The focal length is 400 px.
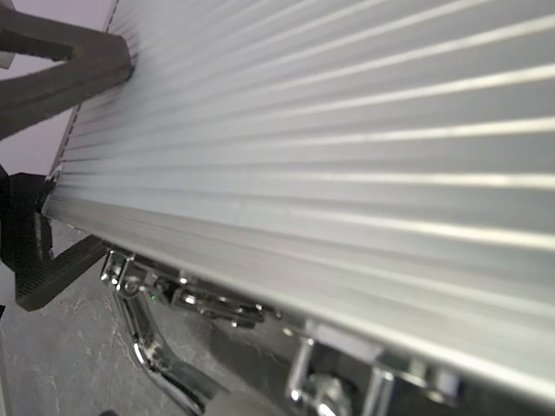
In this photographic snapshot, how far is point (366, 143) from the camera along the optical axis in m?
0.058

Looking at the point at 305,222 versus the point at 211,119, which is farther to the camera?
the point at 211,119

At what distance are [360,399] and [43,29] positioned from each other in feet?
0.453

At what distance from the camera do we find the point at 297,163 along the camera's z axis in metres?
0.066

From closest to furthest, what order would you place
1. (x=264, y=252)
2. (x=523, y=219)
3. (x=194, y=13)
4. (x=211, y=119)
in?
1. (x=523, y=219)
2. (x=264, y=252)
3. (x=211, y=119)
4. (x=194, y=13)

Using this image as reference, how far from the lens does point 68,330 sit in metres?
0.258

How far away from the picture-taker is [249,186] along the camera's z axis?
0.073 meters

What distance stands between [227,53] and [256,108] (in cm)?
2.3

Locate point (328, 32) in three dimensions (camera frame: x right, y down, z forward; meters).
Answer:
(0.008, -0.028, 0.070)

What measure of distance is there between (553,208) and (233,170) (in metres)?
0.051

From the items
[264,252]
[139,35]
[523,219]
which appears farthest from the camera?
[139,35]

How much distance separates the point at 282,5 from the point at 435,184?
52 mm

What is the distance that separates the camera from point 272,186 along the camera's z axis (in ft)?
0.224

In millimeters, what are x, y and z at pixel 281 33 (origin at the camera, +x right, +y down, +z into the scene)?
(0, -32, 80)

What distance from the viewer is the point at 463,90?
0.050 meters

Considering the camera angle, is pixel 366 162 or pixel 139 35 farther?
pixel 139 35

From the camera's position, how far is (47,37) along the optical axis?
124 millimetres

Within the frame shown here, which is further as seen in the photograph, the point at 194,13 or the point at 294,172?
the point at 194,13

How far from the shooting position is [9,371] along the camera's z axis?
322 millimetres

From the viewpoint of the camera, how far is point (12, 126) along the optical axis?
0.351 ft

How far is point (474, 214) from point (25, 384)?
343 mm

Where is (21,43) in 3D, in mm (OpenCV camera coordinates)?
(-85, -51, 123)

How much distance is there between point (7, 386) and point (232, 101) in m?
0.357
